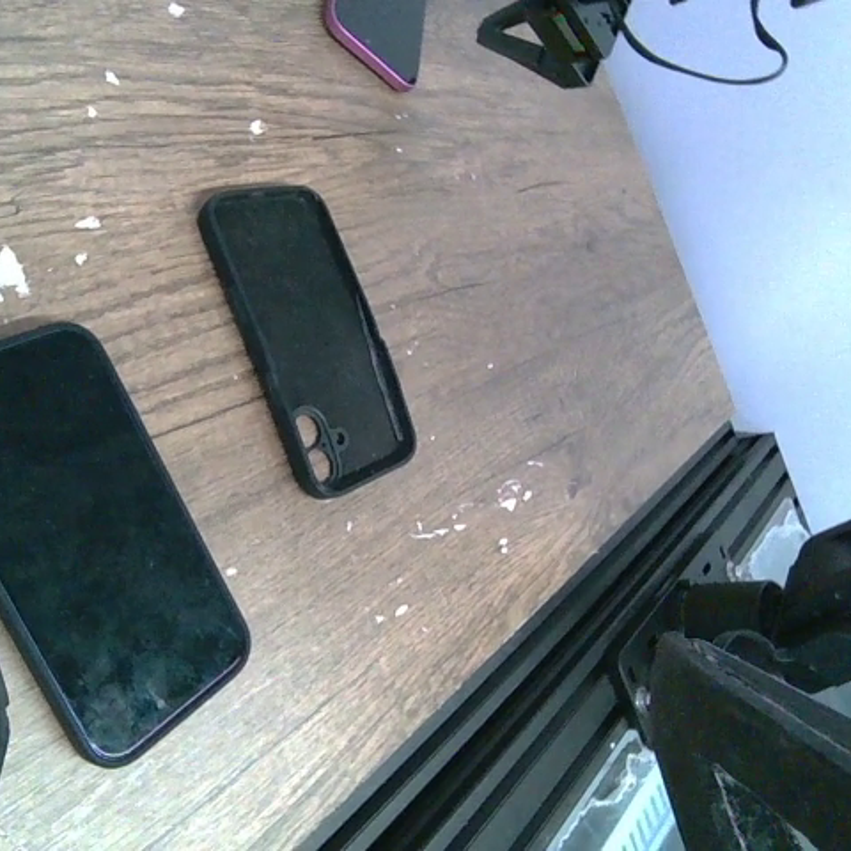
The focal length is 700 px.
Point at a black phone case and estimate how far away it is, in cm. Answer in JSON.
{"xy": [307, 337], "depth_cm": 33.8}
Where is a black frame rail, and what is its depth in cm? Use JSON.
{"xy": [582, 603], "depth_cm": 44.3}
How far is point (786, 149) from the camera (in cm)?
61.7
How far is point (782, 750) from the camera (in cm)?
6.8
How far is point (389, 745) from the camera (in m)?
0.324
